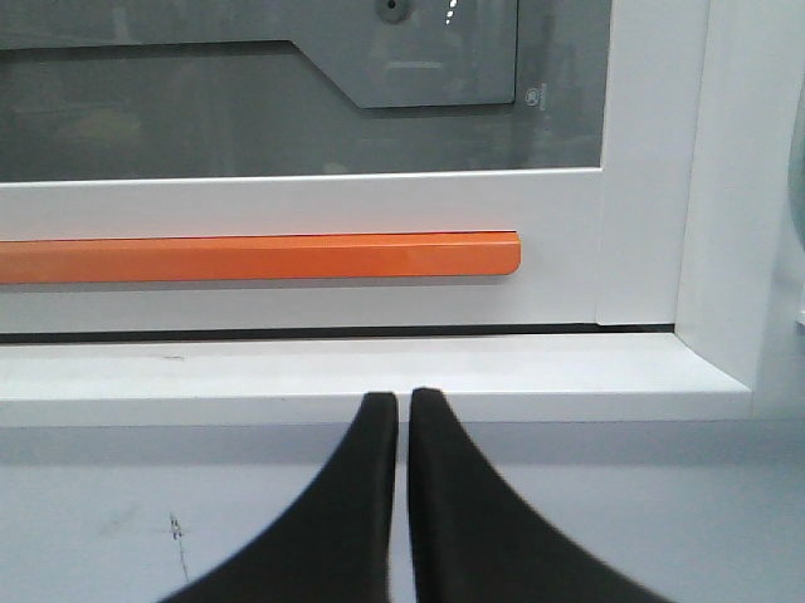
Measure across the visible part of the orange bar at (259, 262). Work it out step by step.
Actual size ≈ 2.7 cm
Edges: (259, 237), (260, 278)
Size in pixels = √((260 − 259)² + (278 − 237)²) = 41 px
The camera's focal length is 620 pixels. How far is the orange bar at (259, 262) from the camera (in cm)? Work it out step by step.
Distance from the camera = focal length × actual size ÷ size in pixels = 620 × 2.7 ÷ 41 = 40.8 cm
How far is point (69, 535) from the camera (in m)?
0.420
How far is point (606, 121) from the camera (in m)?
0.368
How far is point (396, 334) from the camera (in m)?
0.433
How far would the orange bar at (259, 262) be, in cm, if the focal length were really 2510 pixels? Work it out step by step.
Distance from the camera = focal length × actual size ÷ size in pixels = 2510 × 2.7 ÷ 41 = 165.3 cm
